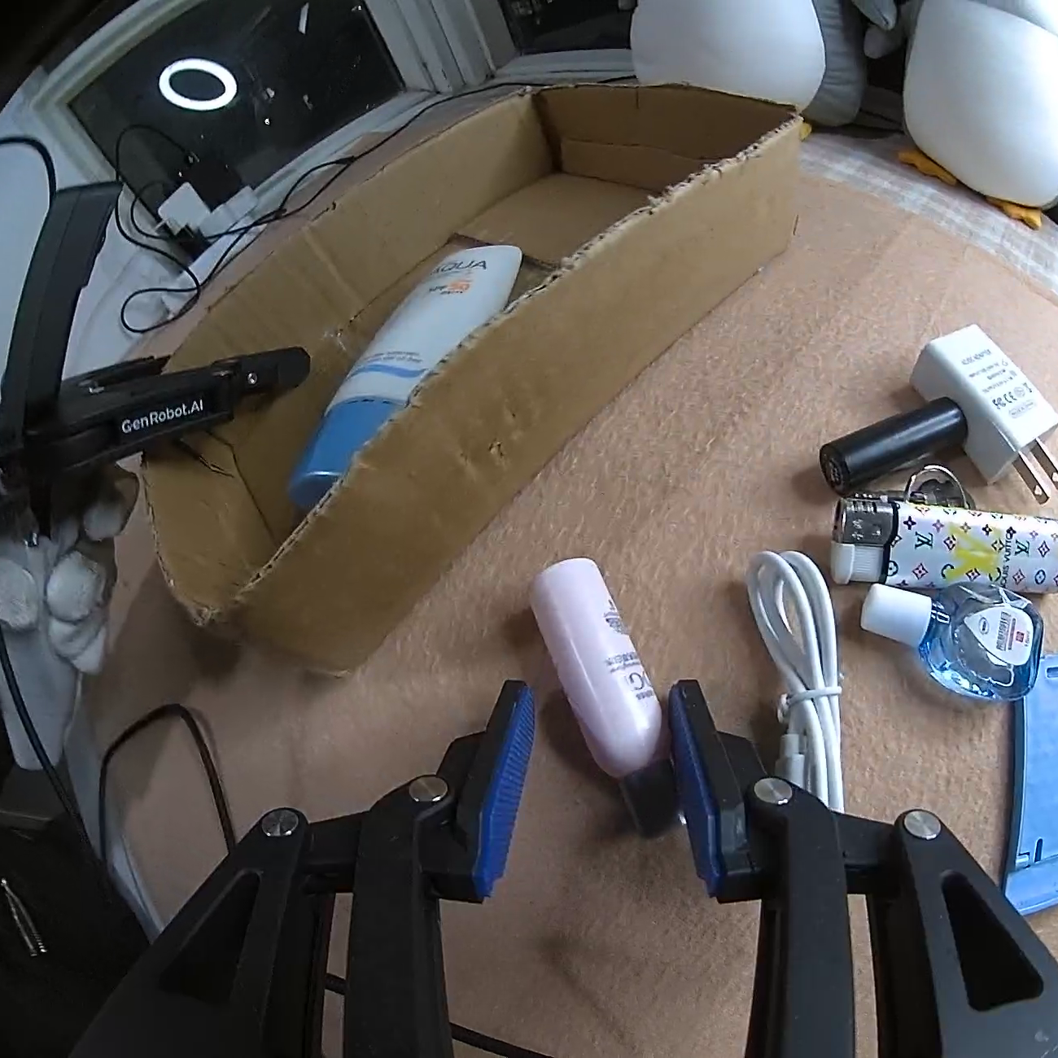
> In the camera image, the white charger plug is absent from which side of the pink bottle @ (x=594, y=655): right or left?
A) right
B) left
B
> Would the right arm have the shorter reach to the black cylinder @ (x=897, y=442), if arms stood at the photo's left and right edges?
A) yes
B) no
A
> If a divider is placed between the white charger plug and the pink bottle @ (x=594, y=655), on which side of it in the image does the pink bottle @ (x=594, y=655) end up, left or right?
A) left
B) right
A
